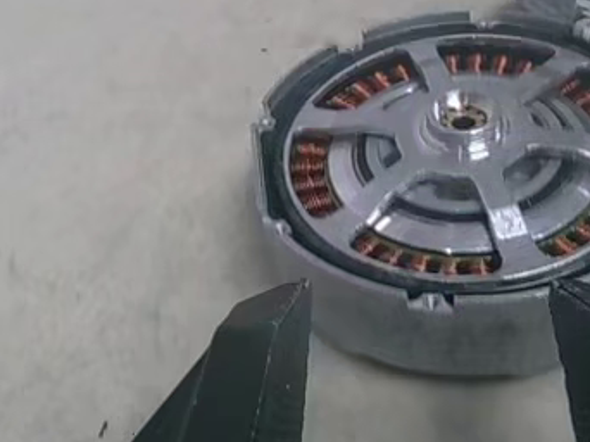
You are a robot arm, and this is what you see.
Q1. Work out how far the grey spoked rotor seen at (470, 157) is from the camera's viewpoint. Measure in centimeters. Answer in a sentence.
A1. The grey spoked rotor seen at (470, 157) appears at a camera distance of 14.4 centimeters.

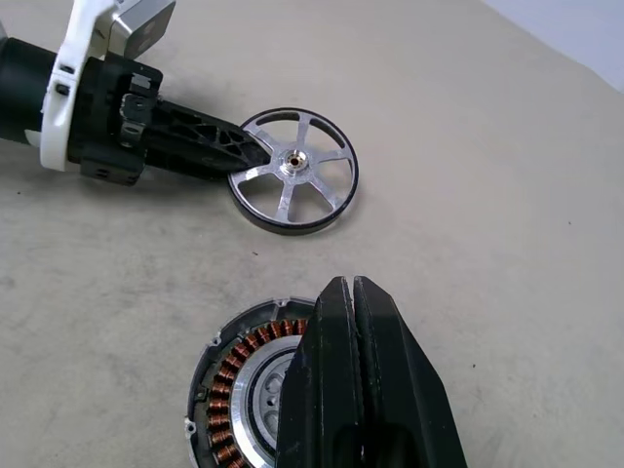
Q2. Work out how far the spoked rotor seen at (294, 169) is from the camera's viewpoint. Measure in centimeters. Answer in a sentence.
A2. The spoked rotor seen at (294, 169) appears at a camera distance of 23.3 centimeters.

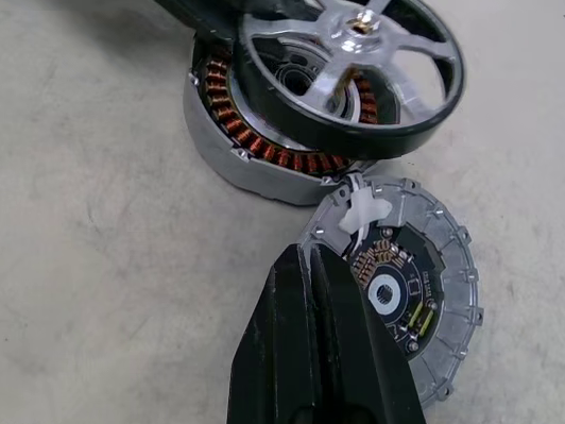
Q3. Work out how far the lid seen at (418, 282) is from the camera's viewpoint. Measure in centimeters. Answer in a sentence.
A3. The lid seen at (418, 282) appears at a camera distance of 15.5 centimeters.

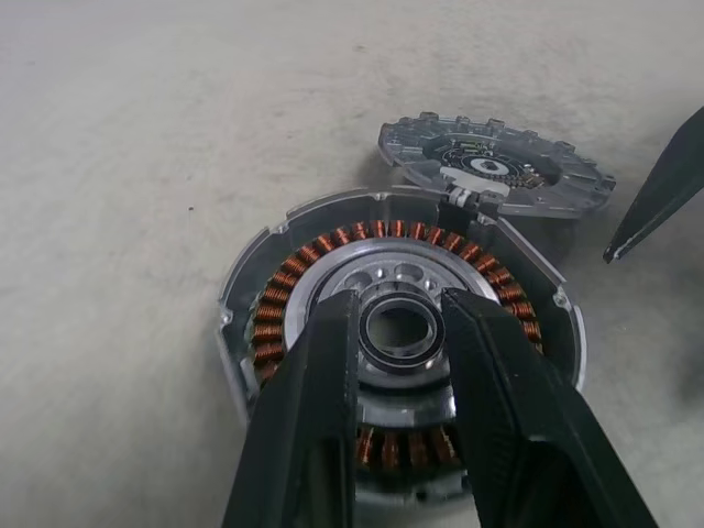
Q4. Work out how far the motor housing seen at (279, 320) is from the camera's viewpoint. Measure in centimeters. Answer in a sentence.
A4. The motor housing seen at (279, 320) appears at a camera distance of 12.0 centimeters.

